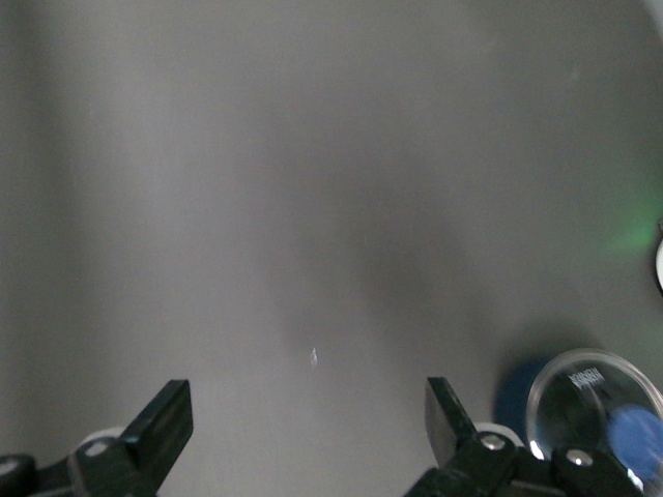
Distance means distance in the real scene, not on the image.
Query: Can you measure pixel column 502, row 471 to pixel column 232, row 299?
Result: Somewhere around 43.5 cm.
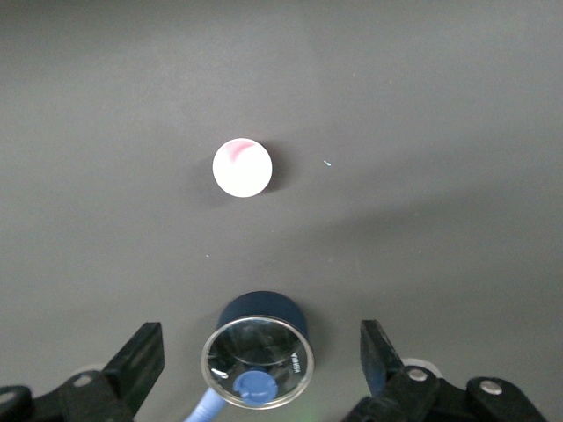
Query: Can you measure pixel column 17, row 71 to pixel column 94, row 181?
Result: Somewhere around 18.0 cm.
